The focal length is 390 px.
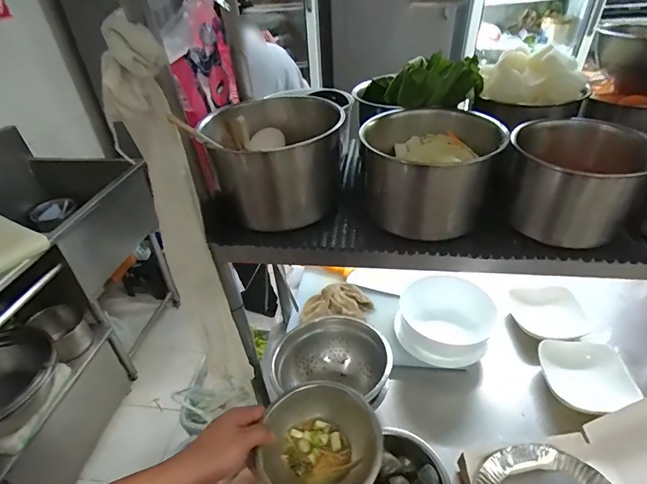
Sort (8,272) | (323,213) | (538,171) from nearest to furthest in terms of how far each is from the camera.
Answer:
(538,171)
(323,213)
(8,272)

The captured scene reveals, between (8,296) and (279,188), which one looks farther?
(8,296)

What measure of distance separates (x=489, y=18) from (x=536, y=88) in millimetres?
1934

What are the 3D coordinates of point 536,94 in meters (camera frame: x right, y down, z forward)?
(0.261, -0.181, 0.483)

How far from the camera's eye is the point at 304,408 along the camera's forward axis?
535mm

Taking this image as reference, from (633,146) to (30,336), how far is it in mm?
1601

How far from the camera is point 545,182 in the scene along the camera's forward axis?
417 millimetres

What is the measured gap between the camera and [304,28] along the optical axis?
2.062 m

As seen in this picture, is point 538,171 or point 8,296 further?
point 8,296

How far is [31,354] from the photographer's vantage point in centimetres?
126.9

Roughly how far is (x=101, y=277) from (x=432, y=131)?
52.87 inches

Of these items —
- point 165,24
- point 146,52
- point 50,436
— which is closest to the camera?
point 146,52

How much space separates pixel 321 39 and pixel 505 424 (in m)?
2.014

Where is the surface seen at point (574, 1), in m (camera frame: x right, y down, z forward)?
(1.148, -1.102, 1.805)

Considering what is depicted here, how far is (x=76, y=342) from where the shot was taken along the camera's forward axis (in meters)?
1.375

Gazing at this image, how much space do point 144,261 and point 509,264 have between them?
74.32 inches

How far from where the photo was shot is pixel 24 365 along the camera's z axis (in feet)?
4.116

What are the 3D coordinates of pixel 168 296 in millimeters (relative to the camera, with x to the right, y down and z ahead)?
(-780, 275, 1993)

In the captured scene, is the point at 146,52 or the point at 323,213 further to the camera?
the point at 323,213

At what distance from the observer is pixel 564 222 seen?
42.5 cm

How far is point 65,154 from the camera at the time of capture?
1580 millimetres

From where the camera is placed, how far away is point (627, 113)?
0.513 metres

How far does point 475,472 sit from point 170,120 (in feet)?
2.173
